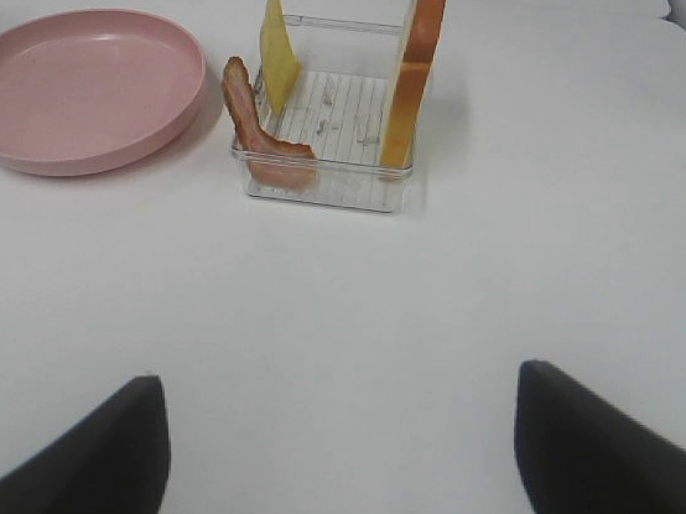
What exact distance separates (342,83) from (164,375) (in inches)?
12.53

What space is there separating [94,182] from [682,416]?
16.95 inches

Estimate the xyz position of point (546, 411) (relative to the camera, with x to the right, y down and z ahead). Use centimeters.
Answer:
(3.4, 2.6, 10.6)

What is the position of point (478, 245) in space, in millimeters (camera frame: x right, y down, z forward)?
(98, -8, 451)

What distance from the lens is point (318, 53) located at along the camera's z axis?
567mm

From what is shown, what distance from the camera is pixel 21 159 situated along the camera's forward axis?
0.448 meters

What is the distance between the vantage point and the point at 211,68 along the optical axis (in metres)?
0.573

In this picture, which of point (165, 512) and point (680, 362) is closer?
point (165, 512)

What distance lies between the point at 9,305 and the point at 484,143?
37.7 cm

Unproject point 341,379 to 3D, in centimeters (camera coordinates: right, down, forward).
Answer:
(-0.1, 7.5, 37.9)

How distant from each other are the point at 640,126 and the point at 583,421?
0.516 metres

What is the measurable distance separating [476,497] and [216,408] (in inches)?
6.06

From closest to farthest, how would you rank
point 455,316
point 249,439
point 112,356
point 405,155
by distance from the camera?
point 249,439
point 112,356
point 455,316
point 405,155

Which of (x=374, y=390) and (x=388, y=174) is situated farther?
(x=388, y=174)

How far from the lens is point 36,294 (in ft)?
1.341

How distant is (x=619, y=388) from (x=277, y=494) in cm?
21.4

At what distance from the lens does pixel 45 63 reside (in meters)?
0.551

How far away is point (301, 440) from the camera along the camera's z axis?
0.355 meters

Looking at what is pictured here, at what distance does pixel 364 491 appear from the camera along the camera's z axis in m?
0.339

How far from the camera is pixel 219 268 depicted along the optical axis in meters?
0.428

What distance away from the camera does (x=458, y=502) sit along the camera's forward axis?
0.337 metres

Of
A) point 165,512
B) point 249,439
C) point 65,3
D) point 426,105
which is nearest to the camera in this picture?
point 165,512

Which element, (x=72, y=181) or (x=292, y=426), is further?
(x=72, y=181)
